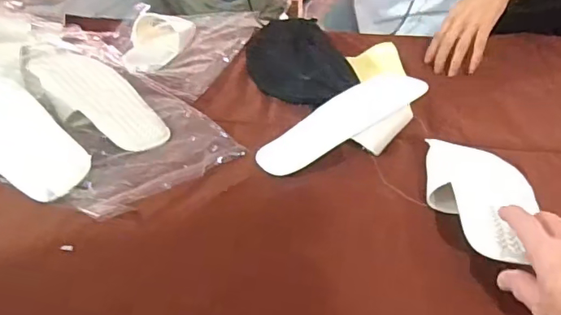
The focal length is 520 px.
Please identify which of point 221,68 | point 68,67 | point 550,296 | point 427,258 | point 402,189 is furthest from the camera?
point 221,68

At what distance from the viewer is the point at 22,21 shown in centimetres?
86.6

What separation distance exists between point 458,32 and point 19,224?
26.41 inches

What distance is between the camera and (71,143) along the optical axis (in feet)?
2.118

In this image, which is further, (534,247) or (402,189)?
(402,189)

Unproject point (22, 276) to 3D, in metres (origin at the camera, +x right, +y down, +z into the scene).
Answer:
(-0.253, 0.117, 0.519)

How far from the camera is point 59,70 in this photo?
78.3 centimetres

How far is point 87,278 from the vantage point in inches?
20.28

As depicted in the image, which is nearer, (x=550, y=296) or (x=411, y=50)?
(x=550, y=296)

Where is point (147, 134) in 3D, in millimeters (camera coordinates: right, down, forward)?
(-177, -31, 697)

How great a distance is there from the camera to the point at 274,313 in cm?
46.1

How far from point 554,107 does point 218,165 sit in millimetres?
490

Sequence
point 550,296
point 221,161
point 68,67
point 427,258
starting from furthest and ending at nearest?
point 68,67 → point 221,161 → point 427,258 → point 550,296

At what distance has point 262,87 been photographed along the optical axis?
0.806m

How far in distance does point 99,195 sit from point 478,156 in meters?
0.441

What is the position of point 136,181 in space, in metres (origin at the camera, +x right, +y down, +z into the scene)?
(-0.167, 0.028, 0.608)

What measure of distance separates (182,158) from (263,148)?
102 mm

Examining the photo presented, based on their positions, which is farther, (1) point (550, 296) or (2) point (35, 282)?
(2) point (35, 282)

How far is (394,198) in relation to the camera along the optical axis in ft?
1.889

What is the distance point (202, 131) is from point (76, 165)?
0.538 ft

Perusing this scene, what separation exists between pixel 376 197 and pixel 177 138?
0.280 metres

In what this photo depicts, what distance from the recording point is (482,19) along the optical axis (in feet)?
2.604

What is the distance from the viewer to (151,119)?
2.370 ft
